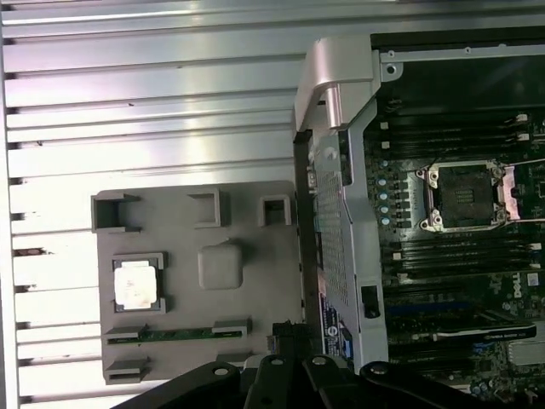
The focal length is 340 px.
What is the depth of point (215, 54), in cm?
38.0
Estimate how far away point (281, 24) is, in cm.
38.3
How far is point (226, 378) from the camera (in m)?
0.10
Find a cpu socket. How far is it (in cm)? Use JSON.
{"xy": [468, 193], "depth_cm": 36.1}
